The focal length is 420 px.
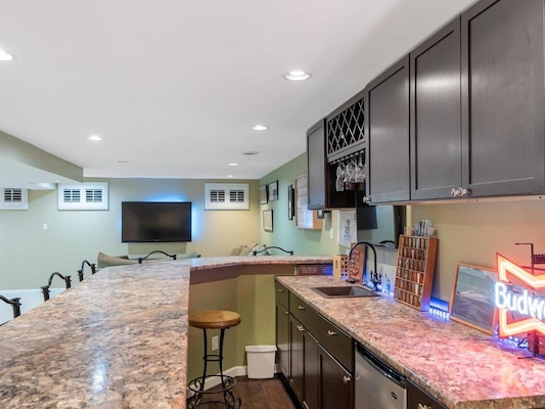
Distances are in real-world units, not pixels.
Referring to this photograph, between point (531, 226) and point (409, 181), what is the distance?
550mm

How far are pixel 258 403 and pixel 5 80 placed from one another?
297 centimetres

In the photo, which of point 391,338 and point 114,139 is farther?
point 114,139

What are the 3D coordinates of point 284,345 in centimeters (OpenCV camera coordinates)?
(11, 124, 375)

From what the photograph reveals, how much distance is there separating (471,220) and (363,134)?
2.78ft

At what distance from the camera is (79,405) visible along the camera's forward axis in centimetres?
109

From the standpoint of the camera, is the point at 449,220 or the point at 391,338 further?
the point at 449,220

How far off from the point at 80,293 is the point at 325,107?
216 cm

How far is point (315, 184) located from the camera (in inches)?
141

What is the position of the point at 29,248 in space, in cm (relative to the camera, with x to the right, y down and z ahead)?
(-506, 93, 909)

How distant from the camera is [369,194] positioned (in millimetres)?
2503

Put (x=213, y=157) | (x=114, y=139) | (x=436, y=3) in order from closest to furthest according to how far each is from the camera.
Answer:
1. (x=436, y=3)
2. (x=114, y=139)
3. (x=213, y=157)

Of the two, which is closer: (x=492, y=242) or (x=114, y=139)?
(x=492, y=242)

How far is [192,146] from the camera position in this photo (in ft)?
17.1

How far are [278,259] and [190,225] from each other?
571 cm

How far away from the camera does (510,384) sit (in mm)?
1344

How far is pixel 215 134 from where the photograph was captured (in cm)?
441

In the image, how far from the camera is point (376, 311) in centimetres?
242

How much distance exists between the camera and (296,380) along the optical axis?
3.34m

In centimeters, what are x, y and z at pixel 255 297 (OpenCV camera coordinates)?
(-16, 89, 410)

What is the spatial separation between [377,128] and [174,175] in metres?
7.05

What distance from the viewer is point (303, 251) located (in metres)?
6.04

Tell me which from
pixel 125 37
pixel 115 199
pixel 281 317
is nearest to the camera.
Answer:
pixel 125 37
